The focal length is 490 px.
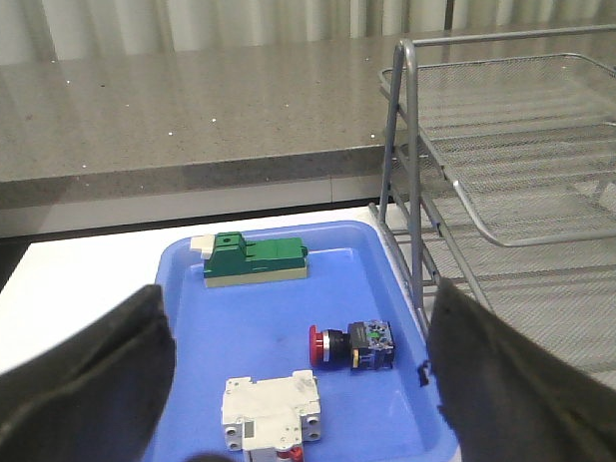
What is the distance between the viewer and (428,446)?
0.38m

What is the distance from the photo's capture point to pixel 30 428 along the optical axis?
0.208 feet

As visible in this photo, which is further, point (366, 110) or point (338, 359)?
point (366, 110)

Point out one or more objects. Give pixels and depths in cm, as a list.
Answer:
- green-and-white block [256, 259]: 55.3 cm
- tray [276, 302]: 54.0 cm
- white cube-like breaker [270, 412]: 38.6 cm

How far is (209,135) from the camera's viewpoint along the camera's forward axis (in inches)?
27.75

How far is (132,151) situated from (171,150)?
54 mm

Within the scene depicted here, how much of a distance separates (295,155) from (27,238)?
1.255 ft

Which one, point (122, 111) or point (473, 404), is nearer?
point (473, 404)

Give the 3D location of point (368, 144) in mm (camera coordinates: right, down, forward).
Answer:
(82, -116, 651)

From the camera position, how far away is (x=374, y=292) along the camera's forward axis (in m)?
0.54

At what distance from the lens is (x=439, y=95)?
59.9 cm

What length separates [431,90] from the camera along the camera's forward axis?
606 millimetres

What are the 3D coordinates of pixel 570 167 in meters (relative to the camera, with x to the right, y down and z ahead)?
(0.238, -0.058, 0.446)

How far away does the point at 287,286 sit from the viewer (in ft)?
1.84

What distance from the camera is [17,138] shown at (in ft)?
2.40

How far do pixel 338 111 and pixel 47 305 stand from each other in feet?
1.57

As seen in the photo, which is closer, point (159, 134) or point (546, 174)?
point (546, 174)

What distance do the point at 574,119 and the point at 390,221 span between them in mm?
242
